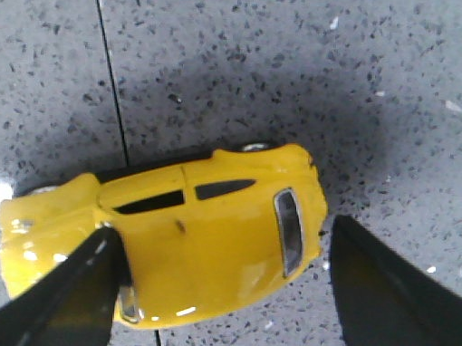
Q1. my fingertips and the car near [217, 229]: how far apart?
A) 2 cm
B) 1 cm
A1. B

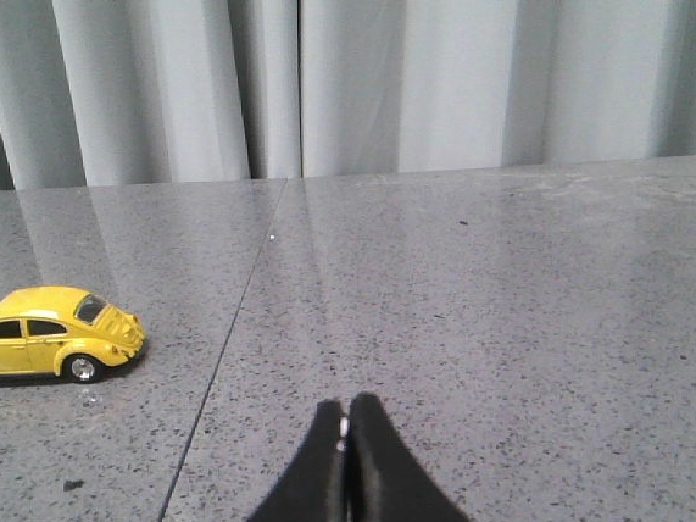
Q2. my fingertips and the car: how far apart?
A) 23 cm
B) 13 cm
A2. A

